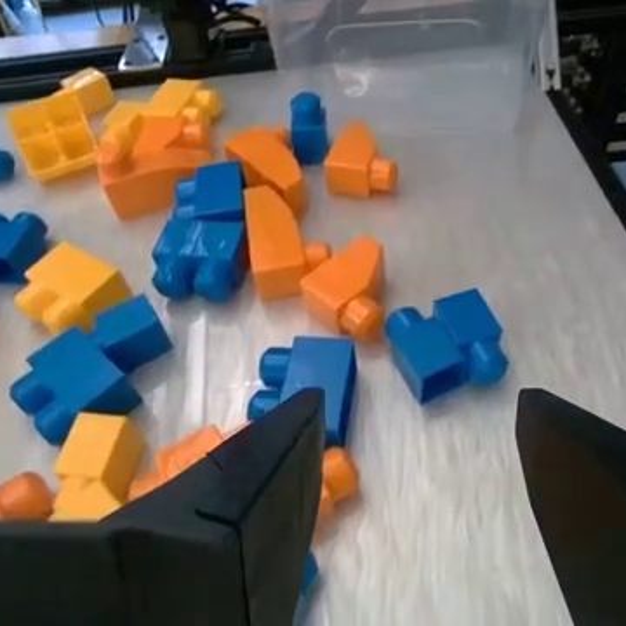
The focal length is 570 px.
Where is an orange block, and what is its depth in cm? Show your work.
Location: (341, 286)
Edges: (301, 288), (381, 288)
Apparent span = 381 - 301 = 80 px
Real span: about 5.6 cm
Distance from the camera = focal length * real span / apparent span = 570 * 5.6 / 80 = 39.9 cm
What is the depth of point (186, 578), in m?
0.046
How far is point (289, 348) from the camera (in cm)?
36.0
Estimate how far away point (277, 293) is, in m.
0.413
